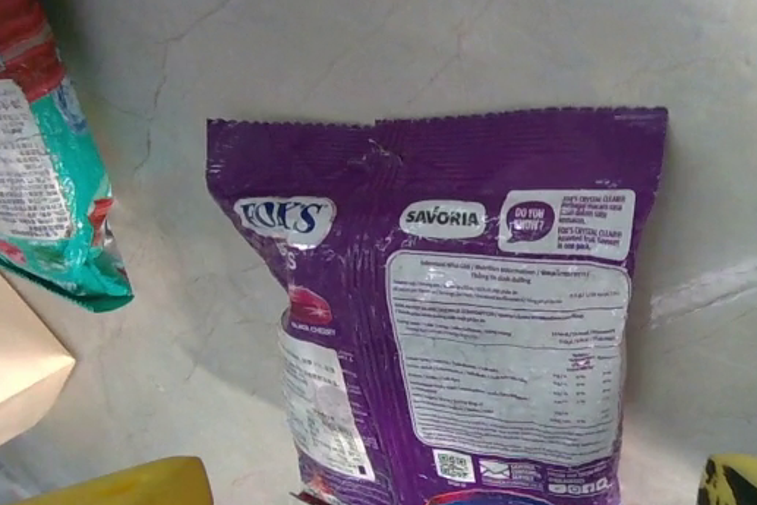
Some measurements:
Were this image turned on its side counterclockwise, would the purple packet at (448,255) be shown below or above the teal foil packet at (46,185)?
above
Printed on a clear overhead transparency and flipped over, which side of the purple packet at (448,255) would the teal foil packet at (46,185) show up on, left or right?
right
